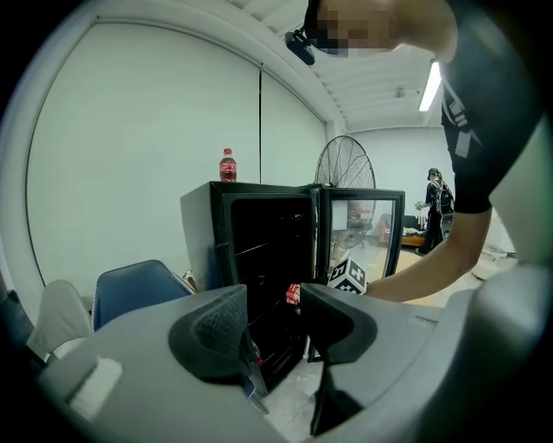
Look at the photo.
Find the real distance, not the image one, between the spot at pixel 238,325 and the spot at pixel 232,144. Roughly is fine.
111 centimetres
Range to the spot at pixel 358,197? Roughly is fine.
42 centimetres
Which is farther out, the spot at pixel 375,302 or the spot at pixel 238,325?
the spot at pixel 238,325
